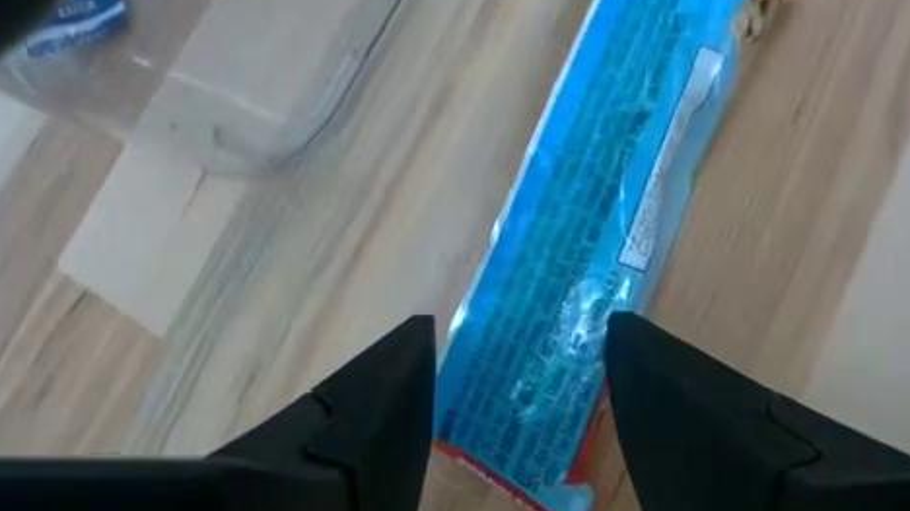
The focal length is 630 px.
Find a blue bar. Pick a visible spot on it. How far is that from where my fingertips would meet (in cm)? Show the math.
Where the fingertips would meet: pixel (525, 345), depth: about 11.0 cm
Blue bar: pixel (609, 230), depth: about 11.5 cm
Ahead = object depth - fingertip depth = 11.5 - 11.0 = 0.5 cm
Right of the fingertips: about 1.6 cm
Down from the fingertips: about -2.0 cm
Distance = sqrt(ahead^2 + right^2 + down^2) = sqrt(0.5^2 + 1.6^2 + (-2.0)^2) = 2.6 cm
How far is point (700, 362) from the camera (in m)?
0.08
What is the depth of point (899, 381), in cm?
11.2
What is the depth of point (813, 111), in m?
0.13
